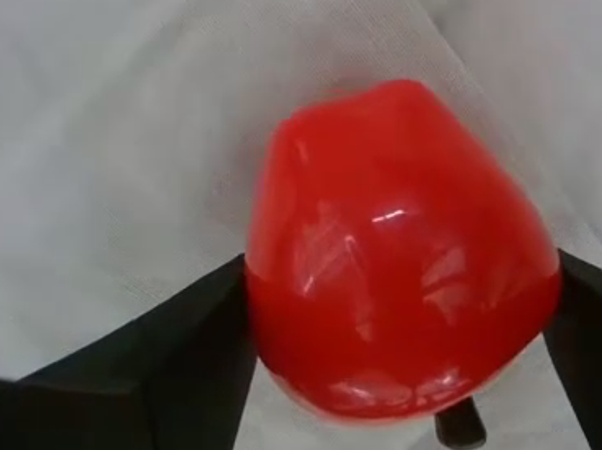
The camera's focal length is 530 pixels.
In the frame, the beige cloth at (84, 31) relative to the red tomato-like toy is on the left.
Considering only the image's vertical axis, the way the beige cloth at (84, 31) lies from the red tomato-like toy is up.
